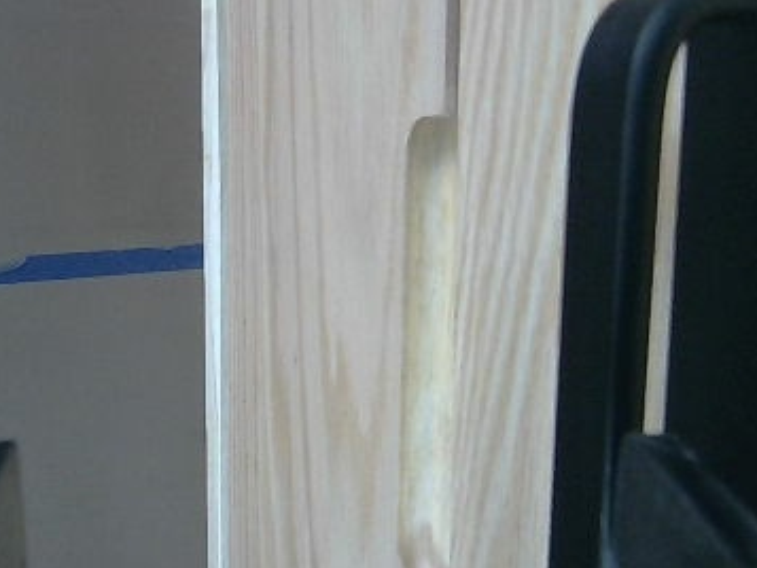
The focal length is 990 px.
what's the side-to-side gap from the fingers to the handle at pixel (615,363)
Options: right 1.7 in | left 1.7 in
right 1.7 in
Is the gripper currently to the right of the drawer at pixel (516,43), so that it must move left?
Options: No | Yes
No
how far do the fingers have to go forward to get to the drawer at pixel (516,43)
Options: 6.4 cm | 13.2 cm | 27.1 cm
6.4 cm
